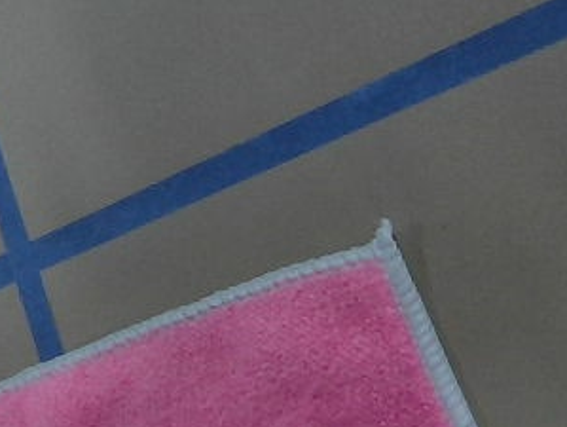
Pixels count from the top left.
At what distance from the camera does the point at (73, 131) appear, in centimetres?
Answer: around 27.1 cm
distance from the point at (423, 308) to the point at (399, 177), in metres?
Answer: around 0.034 m
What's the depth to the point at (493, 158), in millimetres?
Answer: around 220 mm
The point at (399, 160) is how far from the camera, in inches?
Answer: around 9.0 in
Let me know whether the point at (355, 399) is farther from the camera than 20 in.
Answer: no
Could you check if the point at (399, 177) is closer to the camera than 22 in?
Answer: yes
